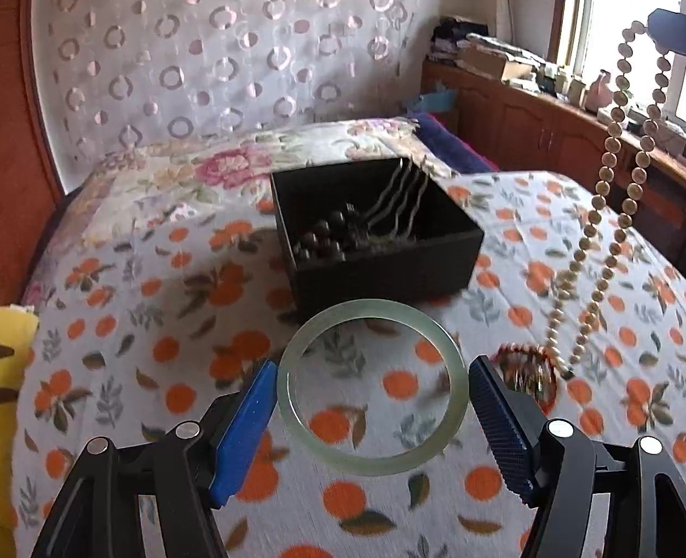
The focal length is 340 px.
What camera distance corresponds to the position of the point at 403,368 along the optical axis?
202 millimetres

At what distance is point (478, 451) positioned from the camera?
0.521 feet

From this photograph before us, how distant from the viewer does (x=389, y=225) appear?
0.277 metres

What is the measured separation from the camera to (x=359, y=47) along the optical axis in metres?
1.725

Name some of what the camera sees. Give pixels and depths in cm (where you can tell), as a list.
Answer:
- red corded bracelet (526, 369)
- orange-print cloth (129, 342): 21.3 cm
- black box (375, 243)
- pearl necklace (603, 243)
- pale green jade bangle (373, 388)

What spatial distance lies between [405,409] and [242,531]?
115mm

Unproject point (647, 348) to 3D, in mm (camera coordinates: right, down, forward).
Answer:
(255, 61, 194)

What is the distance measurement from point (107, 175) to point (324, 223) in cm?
117.1

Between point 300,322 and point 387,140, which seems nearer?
point 300,322

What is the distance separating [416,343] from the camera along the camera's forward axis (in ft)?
0.706

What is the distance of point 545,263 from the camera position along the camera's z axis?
10.73 inches

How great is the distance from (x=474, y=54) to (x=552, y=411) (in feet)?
6.513

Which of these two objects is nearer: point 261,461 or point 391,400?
point 261,461

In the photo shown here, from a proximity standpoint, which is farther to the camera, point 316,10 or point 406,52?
point 406,52

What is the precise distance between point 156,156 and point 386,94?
59.82 inches

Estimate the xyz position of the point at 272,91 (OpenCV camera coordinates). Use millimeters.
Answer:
(-451, -1128, 1788)

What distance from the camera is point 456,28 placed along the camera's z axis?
158.2 cm

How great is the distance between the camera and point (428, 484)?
0.148m
